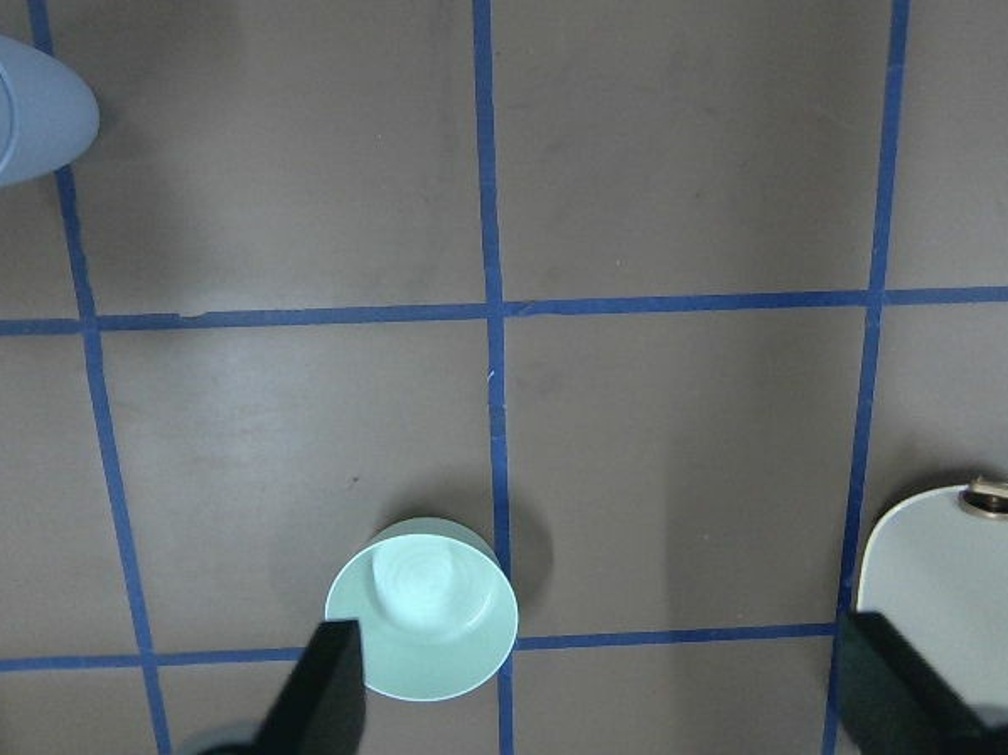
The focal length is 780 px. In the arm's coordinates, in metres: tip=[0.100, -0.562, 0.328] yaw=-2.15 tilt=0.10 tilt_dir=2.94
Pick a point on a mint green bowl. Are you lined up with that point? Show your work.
Mint green bowl: pixel (427, 594)
Where the gripper would land: (537, 336)
Error right in the image ≈ -0.078 m
Error up in the image ≈ -0.175 m
Image right, in the arm's axes = (cos(yaw), sin(yaw)) = (cos(-2.15), sin(-2.15)) = (-0.547, -0.837)
Image up, in the arm's axes = (-sin(yaw), cos(yaw)) = (0.837, -0.547)
Move = error right * image right + error up * image up = -0.078 * (-0.547, -0.837) + (-0.175) * (0.837, -0.547) = (-0.104, 0.161) m
New position = tip + move = (0.100, -0.562) + (-0.104, 0.161) = (-0.004, -0.401) m
Distance to move = sqrt((-0.104)^2 + 0.161^2) = 0.192 m
Lined up (within 0.02 m)? 0.192 >= 0.02, so no
